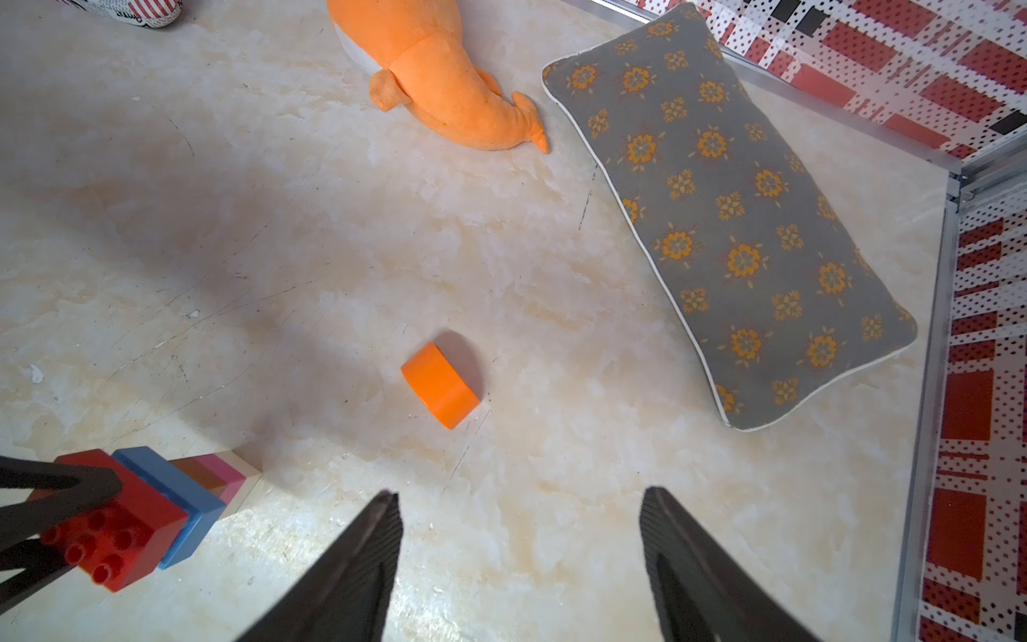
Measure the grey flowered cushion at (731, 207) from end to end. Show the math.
True size ≈ 34.1 cm
Opposite edges: (636, 29), (826, 384)
Apparent size = √((826 − 636)² + (384 − 29)²) = 403 px
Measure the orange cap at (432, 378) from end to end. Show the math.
True size ≈ 6.0 cm
Opposite edges: (414, 355), (464, 418)
Apparent size = √((464 − 414)² + (418 − 355)²) = 80 px
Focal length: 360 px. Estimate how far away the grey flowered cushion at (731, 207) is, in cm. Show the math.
Distance from the camera = focal length × true size / apparent size = 360 × 34.1 / 403 = 30.5 cm
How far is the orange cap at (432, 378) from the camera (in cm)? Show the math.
Distance from the camera = focal length × true size / apparent size = 360 × 6.0 / 80 = 27.0 cm
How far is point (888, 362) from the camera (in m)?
0.332
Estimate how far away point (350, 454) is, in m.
0.287
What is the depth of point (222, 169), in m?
0.339
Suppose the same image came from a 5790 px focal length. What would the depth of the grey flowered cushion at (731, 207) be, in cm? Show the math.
Distance from the camera = focal length × true size / apparent size = 5790 × 34.1 / 403 = 489.9 cm
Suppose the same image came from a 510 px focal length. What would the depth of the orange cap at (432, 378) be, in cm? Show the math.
Distance from the camera = focal length × true size / apparent size = 510 × 6.0 / 80 = 38.2 cm
